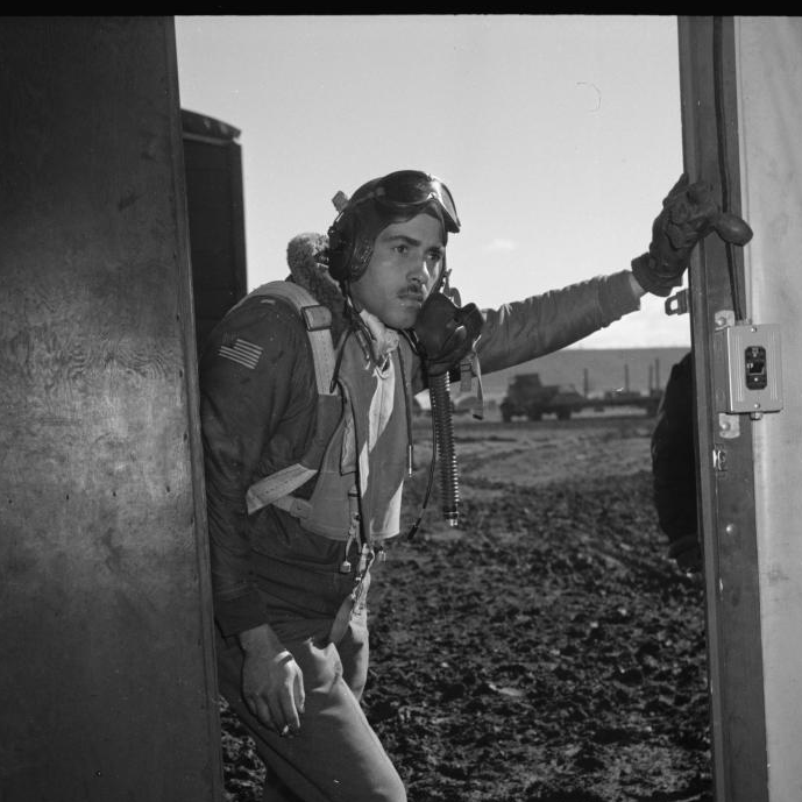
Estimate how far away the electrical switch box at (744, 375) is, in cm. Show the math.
Edges: (749, 323), (750, 416)
Real size ≈ 20.3 cm
Size in the image = √((750 − 749)² + (416 − 323)²) = 93 px
Focal length ≈ 1140 px
Depth = focal length × real size ÷ size in the image = 1140 × 20.3 ÷ 93 = 248.8 cm
